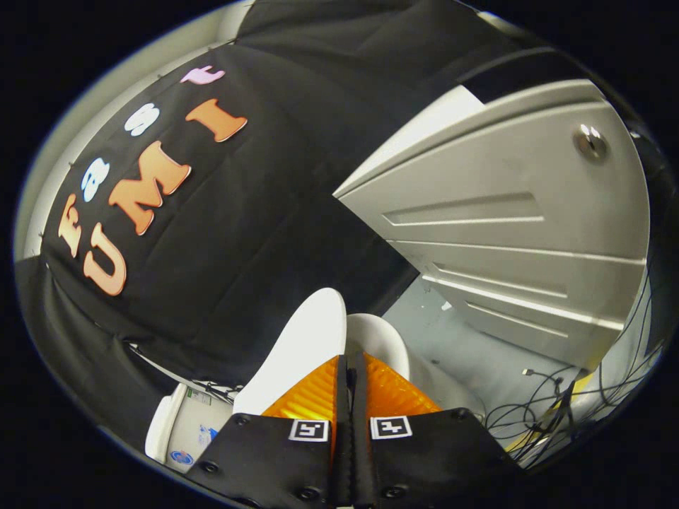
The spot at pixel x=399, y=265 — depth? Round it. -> 102 centimeters
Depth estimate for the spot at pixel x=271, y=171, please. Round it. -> 82 centimeters
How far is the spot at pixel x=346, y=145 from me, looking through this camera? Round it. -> 87 centimeters
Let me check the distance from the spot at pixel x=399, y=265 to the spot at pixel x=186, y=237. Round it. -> 92 centimeters
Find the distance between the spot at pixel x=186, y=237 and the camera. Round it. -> 77 centimeters
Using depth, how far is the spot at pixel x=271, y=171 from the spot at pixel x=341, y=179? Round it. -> 28 centimeters
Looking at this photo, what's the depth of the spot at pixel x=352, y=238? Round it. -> 95 centimeters
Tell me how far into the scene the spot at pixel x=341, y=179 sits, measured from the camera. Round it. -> 89 centimeters
